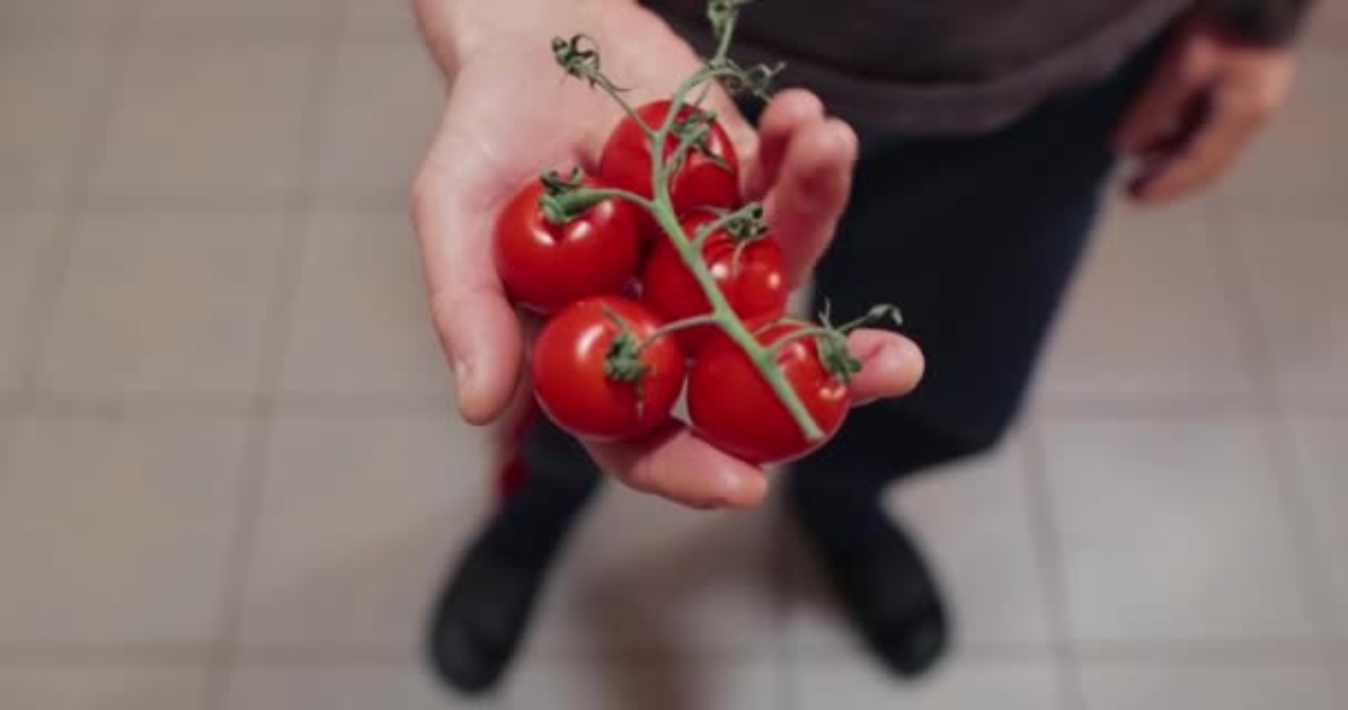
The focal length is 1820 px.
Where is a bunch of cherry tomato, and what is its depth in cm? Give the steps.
Location: (650, 293)
Edge pixels: (544, 178), (801, 453)
Size in pixels = √((801 − 544)² + (453 − 178)²) = 376 px
Real size ≈ 8.9 cm
Depth = focal length × real size ÷ size in pixels = 1820 × 8.9 ÷ 376 = 43.1 cm
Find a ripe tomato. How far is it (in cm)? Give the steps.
Location: (606, 369)
Edge pixels: (535, 340), (677, 398)
Size in pixels = √((677 − 535)² + (398 − 340)²) = 153 px
Real size ≈ 3.5 cm
Depth = focal length × real size ÷ size in pixels = 1820 × 3.5 ÷ 153 = 41.6 cm
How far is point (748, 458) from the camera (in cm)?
43.3
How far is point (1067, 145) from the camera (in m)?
0.531
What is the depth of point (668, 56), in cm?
48.6
